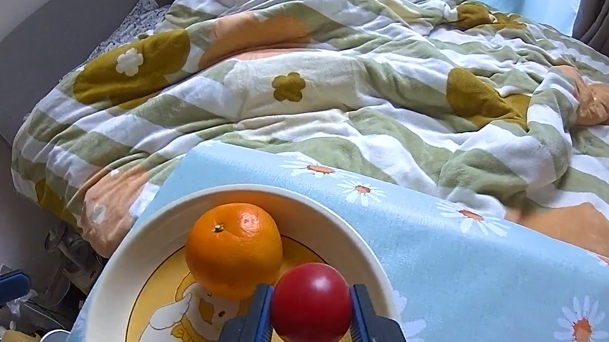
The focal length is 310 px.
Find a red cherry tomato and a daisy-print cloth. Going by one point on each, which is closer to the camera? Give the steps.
Red cherry tomato: at (312, 300), depth ≈ 10.3 cm
Daisy-print cloth: at (487, 291), depth ≈ 17.0 cm
Comparison: 10.3 < 17.0
Closer: red cherry tomato
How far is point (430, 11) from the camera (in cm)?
67.0
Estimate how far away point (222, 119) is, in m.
0.589
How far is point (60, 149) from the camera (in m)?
0.575
